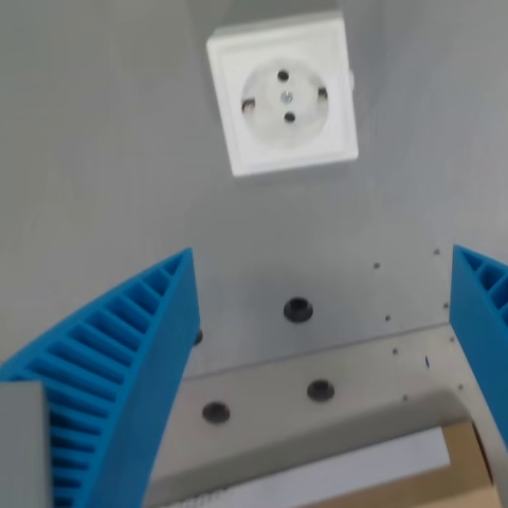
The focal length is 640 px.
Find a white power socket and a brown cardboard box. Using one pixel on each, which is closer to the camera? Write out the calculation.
White power socket: at (282, 74), depth: about 29.9 cm
Brown cardboard box: at (463, 484), depth: about 37.9 cm
Comparison: 29.9 < 37.9
Closer: white power socket
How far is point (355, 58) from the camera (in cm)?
32.9
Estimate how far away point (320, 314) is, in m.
0.392
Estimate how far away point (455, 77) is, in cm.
33.4
